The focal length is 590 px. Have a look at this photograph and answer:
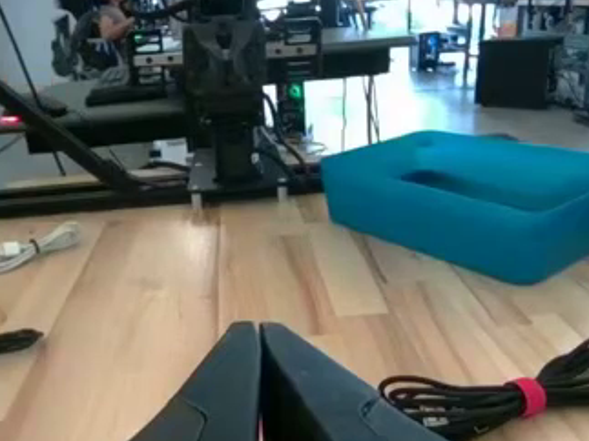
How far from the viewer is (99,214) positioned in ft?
2.346

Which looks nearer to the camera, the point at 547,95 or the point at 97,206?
the point at 97,206

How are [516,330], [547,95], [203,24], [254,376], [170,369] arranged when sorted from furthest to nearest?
[547,95] > [203,24] > [516,330] > [170,369] > [254,376]

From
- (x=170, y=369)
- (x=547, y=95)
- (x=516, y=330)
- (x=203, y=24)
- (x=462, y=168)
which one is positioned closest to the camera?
(x=170, y=369)

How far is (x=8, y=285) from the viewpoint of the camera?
535 mm

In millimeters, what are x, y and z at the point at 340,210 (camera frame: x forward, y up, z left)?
(640, 10, -46)

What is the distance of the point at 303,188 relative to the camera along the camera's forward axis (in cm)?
75.0

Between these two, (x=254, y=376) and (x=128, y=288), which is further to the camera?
(x=128, y=288)

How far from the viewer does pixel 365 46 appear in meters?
1.105

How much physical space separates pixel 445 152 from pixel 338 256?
245mm

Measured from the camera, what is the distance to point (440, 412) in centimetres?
33.1

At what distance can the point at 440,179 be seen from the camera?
2.448ft

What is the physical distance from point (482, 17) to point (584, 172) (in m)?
4.177

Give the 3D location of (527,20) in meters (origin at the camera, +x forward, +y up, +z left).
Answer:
(4.536, 1.419, -1.637)

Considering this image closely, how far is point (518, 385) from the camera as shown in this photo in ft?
1.153

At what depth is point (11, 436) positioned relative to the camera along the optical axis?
336 millimetres

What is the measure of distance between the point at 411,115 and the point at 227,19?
3.957 metres

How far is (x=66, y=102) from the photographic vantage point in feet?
3.619

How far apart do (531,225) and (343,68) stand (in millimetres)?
696

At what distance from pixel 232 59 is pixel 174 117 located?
0.494m

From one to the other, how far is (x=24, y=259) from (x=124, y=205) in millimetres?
170

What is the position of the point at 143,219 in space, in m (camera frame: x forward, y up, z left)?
(0.687, 0.001, 0.181)

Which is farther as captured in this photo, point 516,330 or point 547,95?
point 547,95
